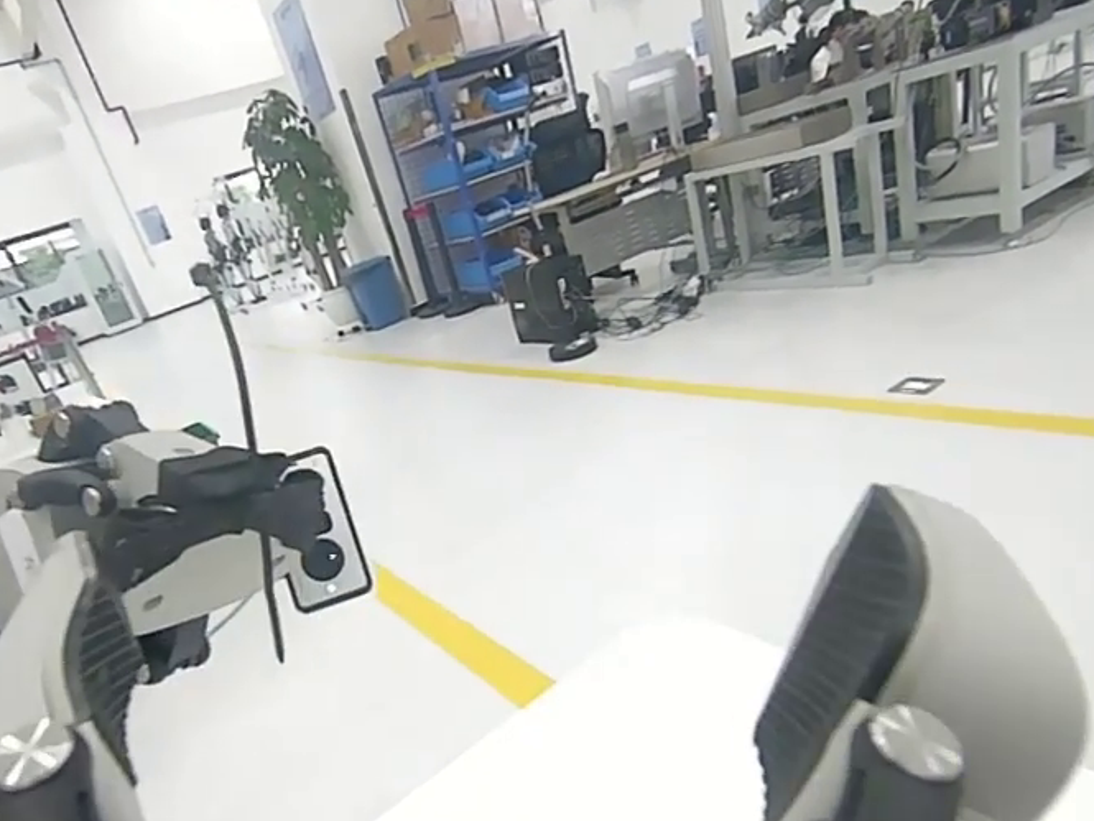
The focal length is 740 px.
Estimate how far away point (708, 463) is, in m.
2.274
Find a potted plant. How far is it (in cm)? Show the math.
Location: (293, 163)
Endpoints: (259, 99), (345, 266)
Apparent size = sqrt((345 - 259)**2 + (266 - 99)**2) = 188 px
True size ~ 128.7 cm
Depth = focal length * true size / apparent size = 740 * 128.7 / 188 = 506.6 cm
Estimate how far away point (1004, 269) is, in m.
2.899
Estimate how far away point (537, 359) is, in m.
3.820
